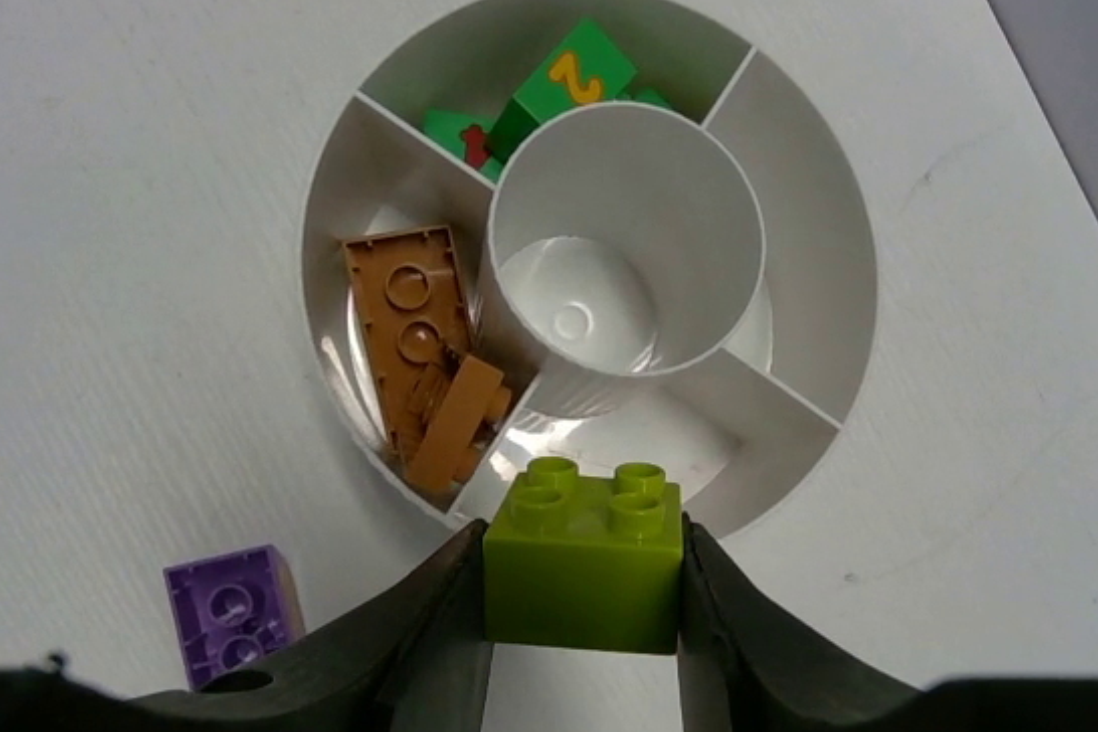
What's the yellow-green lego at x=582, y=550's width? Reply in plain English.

Looks like 3.1 centimeters.

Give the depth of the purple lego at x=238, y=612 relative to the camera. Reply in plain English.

I'd say 24.2 centimeters.

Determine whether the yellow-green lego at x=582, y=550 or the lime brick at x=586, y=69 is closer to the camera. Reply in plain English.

Going with the yellow-green lego.

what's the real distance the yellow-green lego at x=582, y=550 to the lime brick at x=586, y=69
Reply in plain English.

Just about 13.9 centimeters.

